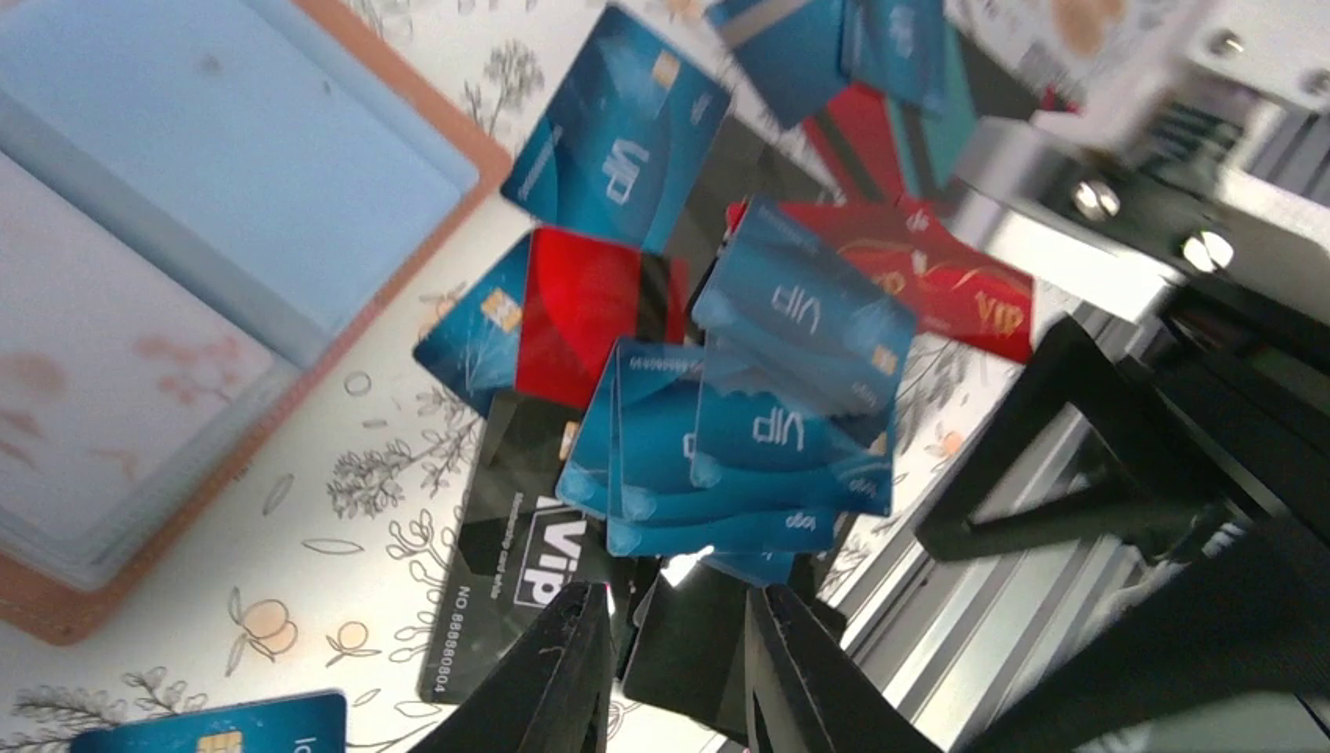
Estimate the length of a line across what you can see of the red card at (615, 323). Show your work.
Real size ≈ 5.2 cm
Edge pixels: (524, 313), (685, 332)
Size in the image = √((685 - 524)² + (332 - 313)²) = 162 px
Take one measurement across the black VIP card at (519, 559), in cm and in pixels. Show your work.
Real size ≈ 5.1 cm
Edge pixels: (459, 544), (626, 586)
Size in the image = √((626 - 459)² + (586 - 544)²) = 172 px
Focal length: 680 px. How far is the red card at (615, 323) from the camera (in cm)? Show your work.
Distance = focal length × real size / size in the image = 680 × 5.2 / 162 = 21.8 cm
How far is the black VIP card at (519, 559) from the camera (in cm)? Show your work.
Distance = focal length × real size / size in the image = 680 × 5.1 / 172 = 20.2 cm
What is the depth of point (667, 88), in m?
0.234
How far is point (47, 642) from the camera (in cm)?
14.4
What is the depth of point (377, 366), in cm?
18.2
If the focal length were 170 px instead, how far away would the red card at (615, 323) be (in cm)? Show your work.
Distance = focal length × real size / size in the image = 170 × 5.2 / 162 = 5.5 cm
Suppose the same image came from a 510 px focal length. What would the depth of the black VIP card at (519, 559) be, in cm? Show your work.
Distance = focal length × real size / size in the image = 510 × 5.1 / 172 = 15.1 cm
